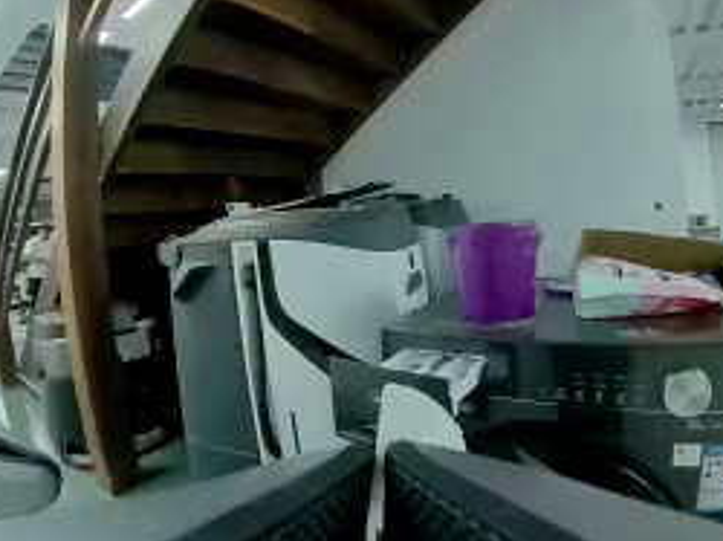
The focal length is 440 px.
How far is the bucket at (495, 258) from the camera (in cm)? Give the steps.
Physical size ≈ 13.4 cm
Edges: (458, 273), (533, 273)
Size in pixels = 533 − 458 = 75 px
Distance = focal length × physical size / size in pixels = 440 × 13.4 / 75 = 78.6 cm
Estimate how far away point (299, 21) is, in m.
1.501
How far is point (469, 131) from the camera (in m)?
2.085
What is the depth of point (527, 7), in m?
1.897
